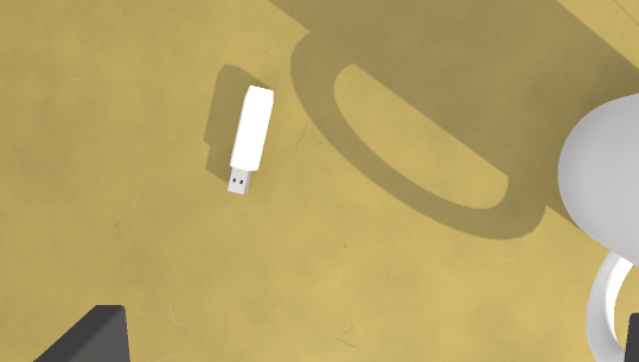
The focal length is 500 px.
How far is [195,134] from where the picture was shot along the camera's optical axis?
259 mm

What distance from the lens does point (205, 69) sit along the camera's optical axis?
0.256m

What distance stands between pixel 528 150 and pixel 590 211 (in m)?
0.053

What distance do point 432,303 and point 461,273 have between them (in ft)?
0.066

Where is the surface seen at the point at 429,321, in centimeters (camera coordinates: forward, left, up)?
(23.7, -5.3, -6.6)

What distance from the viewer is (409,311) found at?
0.239 m

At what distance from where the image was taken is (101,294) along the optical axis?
0.278 m

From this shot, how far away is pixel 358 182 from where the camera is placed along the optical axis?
0.790 feet

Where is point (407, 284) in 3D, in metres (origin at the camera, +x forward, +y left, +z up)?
(0.239, -0.042, -0.049)

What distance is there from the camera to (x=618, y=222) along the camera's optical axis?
14.5 centimetres

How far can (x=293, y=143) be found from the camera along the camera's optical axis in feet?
0.812

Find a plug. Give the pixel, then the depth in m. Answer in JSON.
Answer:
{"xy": [250, 137], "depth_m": 0.240}

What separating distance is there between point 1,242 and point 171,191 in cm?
9.8

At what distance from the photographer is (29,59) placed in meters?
0.279
